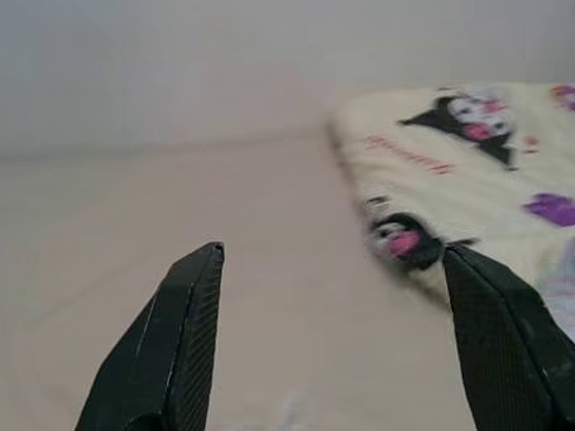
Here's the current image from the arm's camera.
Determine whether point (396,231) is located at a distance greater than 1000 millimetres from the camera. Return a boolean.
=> False
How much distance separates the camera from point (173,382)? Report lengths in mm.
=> 72 millimetres.
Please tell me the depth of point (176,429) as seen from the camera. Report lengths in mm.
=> 71 millimetres.
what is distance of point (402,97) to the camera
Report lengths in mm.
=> 995 millimetres.
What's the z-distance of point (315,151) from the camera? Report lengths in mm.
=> 1002 millimetres.
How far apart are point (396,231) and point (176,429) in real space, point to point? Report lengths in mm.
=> 659 millimetres.
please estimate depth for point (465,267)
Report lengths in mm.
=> 102 millimetres.
